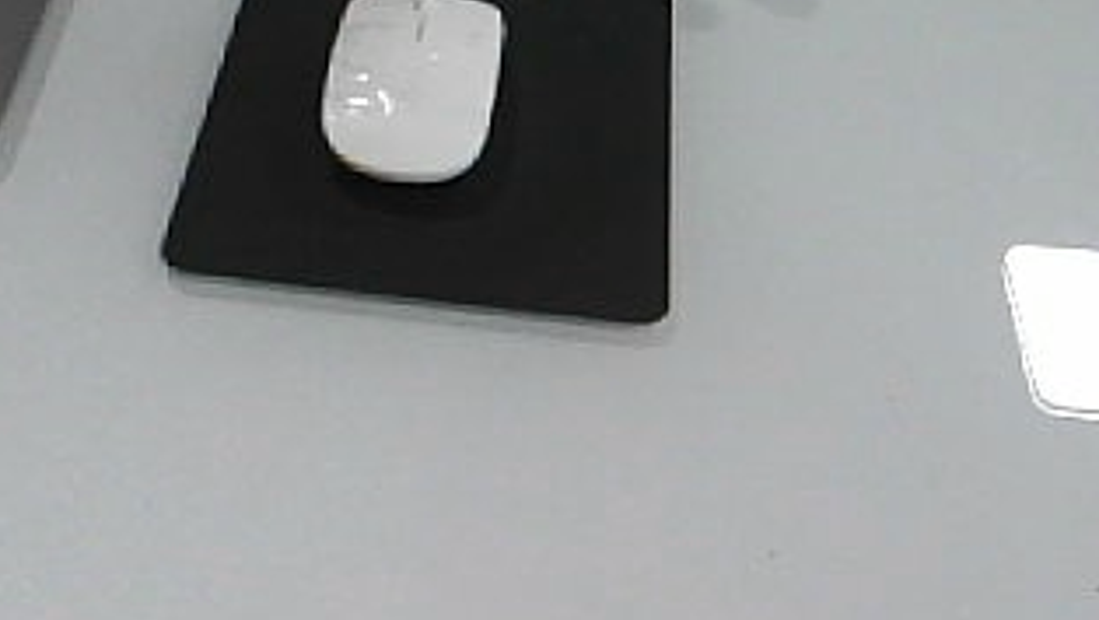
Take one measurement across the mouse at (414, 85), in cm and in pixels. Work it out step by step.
True size ≈ 5.9 cm
Opposite edges: (325, 73), (495, 97)
Size in pixels = sqrt((495 - 325)^2 + (97 - 73)^2) = 172 px
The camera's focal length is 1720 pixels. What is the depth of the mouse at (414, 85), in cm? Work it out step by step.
Distance = focal length * true size / size in pixels = 1720 * 5.9 / 172 = 59.0 cm
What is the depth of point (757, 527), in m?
0.50
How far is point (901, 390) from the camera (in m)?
0.55
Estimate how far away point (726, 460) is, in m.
0.52
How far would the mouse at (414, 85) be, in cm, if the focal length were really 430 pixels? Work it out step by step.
Distance = focal length * true size / size in pixels = 430 * 5.9 / 172 = 14.8 cm
